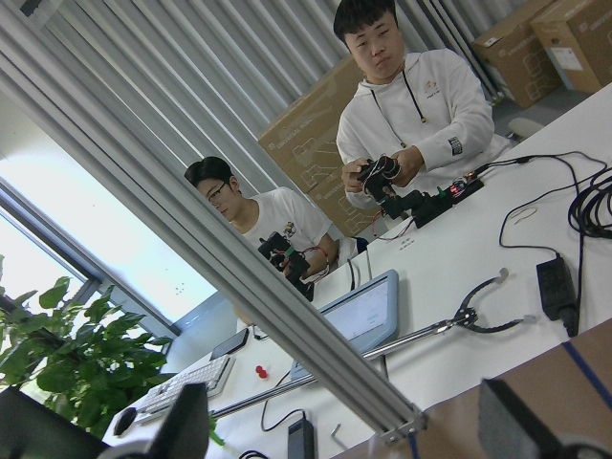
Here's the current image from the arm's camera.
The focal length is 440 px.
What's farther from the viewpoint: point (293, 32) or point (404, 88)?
point (293, 32)

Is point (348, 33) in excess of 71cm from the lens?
yes

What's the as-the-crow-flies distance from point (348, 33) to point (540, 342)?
approximately 107cm

